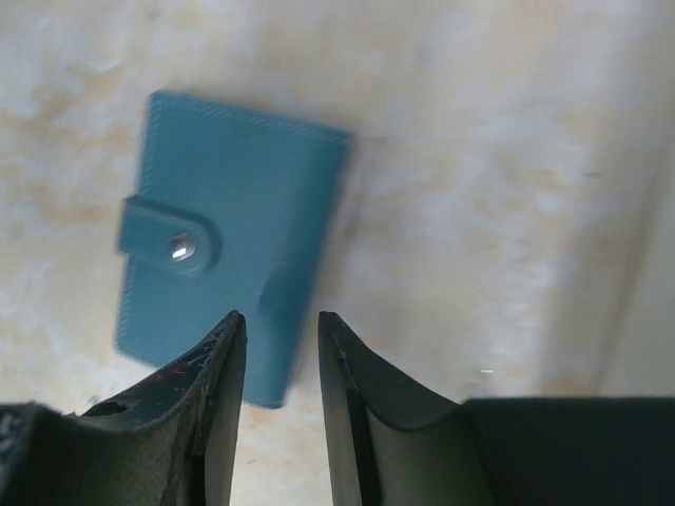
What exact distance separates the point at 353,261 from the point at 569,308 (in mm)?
74

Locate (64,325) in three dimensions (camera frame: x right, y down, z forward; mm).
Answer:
(-129, 34, 203)

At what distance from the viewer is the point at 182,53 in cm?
17.3

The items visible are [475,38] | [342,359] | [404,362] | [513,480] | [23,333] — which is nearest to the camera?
[513,480]

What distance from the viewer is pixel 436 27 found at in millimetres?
155

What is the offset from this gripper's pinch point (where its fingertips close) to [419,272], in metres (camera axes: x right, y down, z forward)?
(0.047, -0.014, 0.021)

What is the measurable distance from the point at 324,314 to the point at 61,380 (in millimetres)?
153

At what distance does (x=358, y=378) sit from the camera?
0.089 metres

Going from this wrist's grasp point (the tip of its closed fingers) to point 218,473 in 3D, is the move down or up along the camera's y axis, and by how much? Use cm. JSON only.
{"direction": "down", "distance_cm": 2.3}

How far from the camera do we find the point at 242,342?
0.128m

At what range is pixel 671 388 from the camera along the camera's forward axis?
0.508 ft

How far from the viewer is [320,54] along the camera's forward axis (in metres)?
0.163

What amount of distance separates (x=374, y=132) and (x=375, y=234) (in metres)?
0.036

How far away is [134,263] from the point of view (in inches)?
6.64

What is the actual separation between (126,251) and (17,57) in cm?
10.6

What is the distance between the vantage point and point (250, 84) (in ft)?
0.556

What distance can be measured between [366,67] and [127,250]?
111mm

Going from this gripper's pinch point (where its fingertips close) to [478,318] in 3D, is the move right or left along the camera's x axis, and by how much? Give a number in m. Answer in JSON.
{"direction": "right", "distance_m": 0.067}

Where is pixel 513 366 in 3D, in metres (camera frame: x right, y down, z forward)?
(0.062, 0.040, 0.167)

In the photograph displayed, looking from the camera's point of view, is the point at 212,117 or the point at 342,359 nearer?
the point at 342,359

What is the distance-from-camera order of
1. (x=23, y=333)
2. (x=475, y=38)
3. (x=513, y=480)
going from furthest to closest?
(x=23, y=333) → (x=475, y=38) → (x=513, y=480)

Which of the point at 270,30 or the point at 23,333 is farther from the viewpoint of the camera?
the point at 23,333

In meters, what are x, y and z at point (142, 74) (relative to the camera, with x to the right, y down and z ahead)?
(-0.079, -0.072, 0.177)

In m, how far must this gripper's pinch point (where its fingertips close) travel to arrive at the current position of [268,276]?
0.021

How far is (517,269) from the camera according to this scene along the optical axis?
162mm

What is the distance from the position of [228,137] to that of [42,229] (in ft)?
0.361

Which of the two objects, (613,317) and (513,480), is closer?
(513,480)
